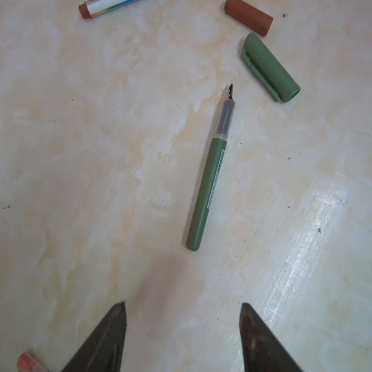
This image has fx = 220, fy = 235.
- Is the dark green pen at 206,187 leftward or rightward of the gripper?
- right
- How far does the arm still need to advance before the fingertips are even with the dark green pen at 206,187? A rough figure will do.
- 0.08 meters
